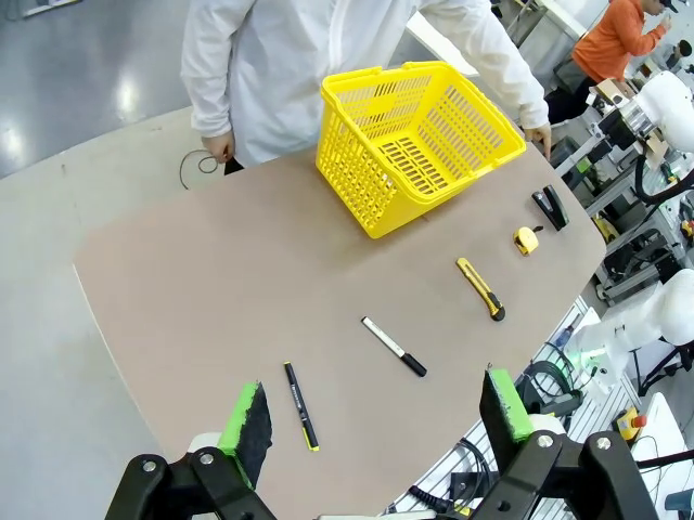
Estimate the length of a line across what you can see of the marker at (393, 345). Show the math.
Real span ≈ 13.7 cm
Edges: (363, 317), (424, 374)
Span in pixels = √((424 − 363)² + (374 − 317)²) = 83 px
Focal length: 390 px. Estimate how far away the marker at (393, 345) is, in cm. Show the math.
Distance = focal length × real span ÷ span in pixels = 390 × 13.7 ÷ 83 = 64.4 cm
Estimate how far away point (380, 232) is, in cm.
66.3
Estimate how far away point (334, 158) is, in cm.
64.4
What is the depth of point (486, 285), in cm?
73.2
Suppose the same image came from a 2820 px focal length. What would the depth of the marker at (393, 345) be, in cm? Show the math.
Distance = focal length × real span ÷ span in pixels = 2820 × 13.7 ÷ 83 = 465.5 cm
